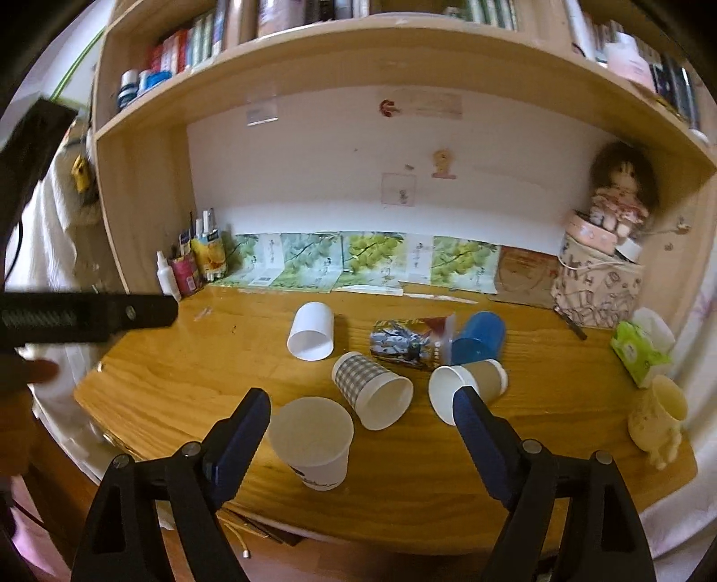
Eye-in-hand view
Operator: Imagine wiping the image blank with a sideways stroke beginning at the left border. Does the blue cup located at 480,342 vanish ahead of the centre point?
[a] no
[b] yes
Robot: a
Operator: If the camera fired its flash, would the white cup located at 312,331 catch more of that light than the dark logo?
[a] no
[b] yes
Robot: a
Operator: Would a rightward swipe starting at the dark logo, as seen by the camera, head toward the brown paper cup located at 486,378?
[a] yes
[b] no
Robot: a
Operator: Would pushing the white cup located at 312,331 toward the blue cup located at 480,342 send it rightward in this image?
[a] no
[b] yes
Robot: b
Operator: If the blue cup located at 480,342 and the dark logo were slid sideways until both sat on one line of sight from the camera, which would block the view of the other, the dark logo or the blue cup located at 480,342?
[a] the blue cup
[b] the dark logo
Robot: b
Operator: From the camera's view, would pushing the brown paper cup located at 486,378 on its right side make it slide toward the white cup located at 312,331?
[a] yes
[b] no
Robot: a
